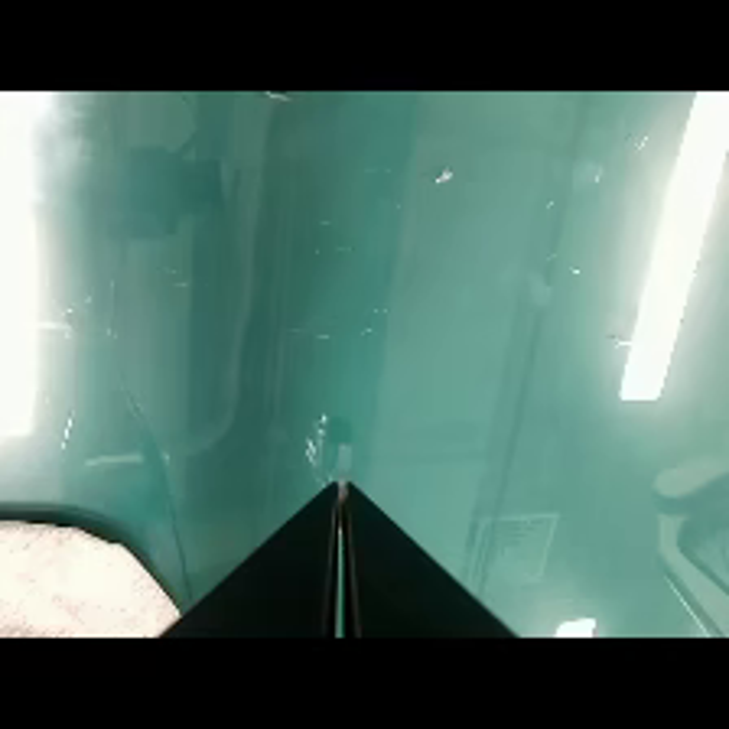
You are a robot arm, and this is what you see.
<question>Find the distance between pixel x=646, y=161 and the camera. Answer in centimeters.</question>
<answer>35.8 centimeters</answer>
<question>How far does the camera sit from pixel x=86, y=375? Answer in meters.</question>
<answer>0.330 meters</answer>
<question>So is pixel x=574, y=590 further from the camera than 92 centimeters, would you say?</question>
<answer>no</answer>
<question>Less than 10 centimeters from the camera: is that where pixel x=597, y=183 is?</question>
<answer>no</answer>
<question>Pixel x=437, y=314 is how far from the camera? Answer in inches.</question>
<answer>14.2 inches</answer>
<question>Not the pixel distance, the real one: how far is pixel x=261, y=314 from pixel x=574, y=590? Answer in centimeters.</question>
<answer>25.6 centimeters</answer>
